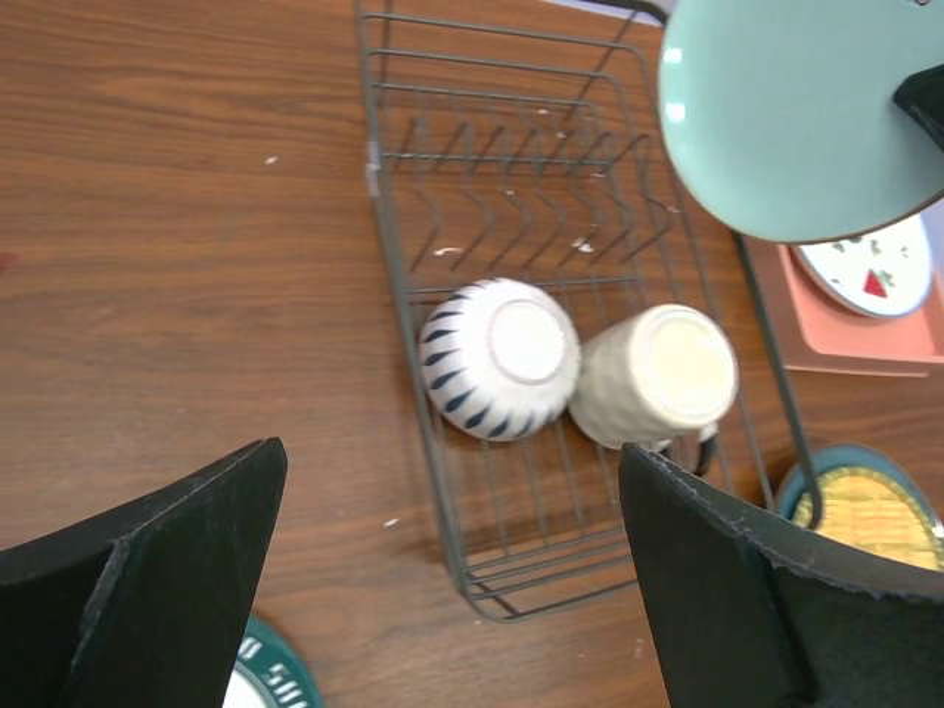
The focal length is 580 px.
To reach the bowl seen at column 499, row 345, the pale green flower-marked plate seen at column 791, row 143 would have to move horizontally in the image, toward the left.
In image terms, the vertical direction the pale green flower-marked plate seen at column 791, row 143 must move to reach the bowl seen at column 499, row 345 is down.
